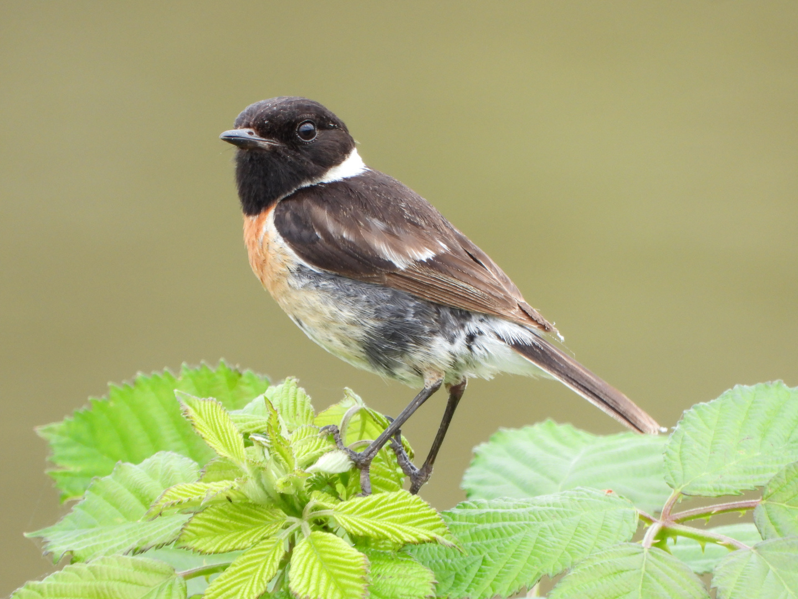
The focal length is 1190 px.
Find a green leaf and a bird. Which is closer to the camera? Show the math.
Green leaf: at (139, 424), depth ≈ 24.1 cm
Bird: at (385, 275), depth ≈ 28.6 cm
Depths: 24.1 < 28.6
Closer to the camera: green leaf
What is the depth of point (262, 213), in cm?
31.0
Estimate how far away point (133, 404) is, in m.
0.24
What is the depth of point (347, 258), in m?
0.29
